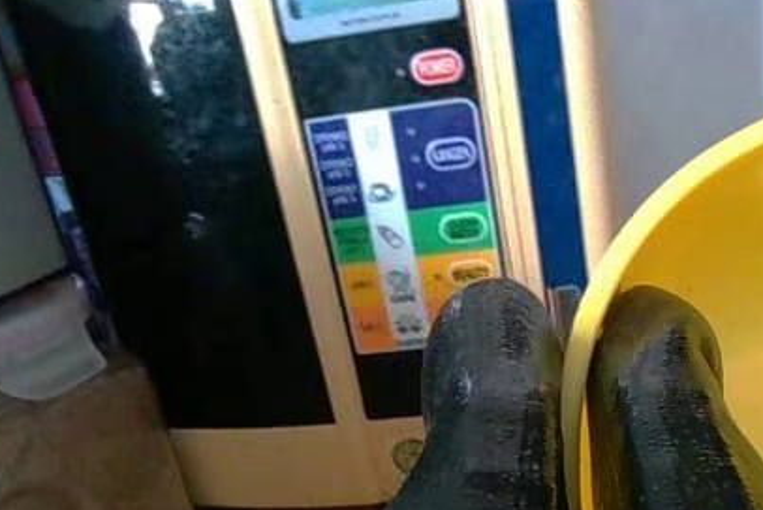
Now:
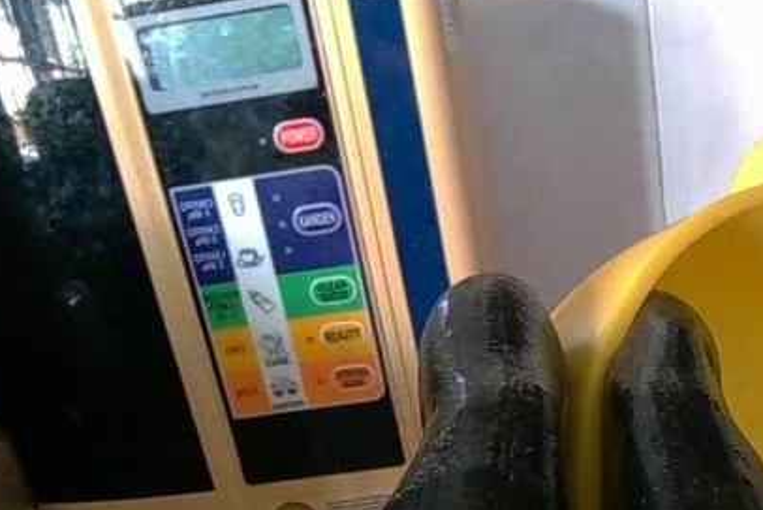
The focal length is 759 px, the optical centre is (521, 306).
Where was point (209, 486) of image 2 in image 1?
[330, 419]
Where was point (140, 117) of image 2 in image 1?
[278, 46]
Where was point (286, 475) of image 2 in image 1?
[406, 411]
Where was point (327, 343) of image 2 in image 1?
[454, 281]
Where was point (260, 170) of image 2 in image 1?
[396, 102]
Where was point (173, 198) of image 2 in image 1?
[308, 130]
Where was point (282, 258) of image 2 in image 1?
[414, 193]
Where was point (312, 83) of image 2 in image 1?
[454, 12]
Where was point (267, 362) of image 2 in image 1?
[393, 298]
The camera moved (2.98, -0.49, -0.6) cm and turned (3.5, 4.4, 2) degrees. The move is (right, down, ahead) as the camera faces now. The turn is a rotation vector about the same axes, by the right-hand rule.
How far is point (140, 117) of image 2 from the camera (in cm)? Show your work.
Same point in image 1: (278, 46)
Lens distortion: small
With the camera's turn undone = (278, 46) rotated by (-3.5, -4.4, -2) degrees = (209, 100)
Parallax in x = 209 - 140 = 69 px
Pixels from centre = 209 - 521 = -312 px
Depth = (focal length * move right - pixels from centre * move ahead) / parallax = (759 * 2.98 - (-312) * (-0.6)) / 69 = (2261.82 - 187.2) / 69 = 2074.62 / 69 = 30.1 cm
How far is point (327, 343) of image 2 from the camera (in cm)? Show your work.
Same point in image 1: (454, 281)
Lens distortion: small
With the camera's turn undone = (454, 281) rotated by (-3.5, -4.4, -2) degrees = (395, 331)
Parallax in x = 395 - 327 = 68 px
Pixels from centre = 395 - 521 = -126 px
Depth = (focal length * move right - pixels from centre * move ahead) / parallax = (759 * 2.98 - (-126) * (-0.6)) / 68 = (2261.82 - 75.6) / 68 = 2186.22 / 68 = 32.2 cm
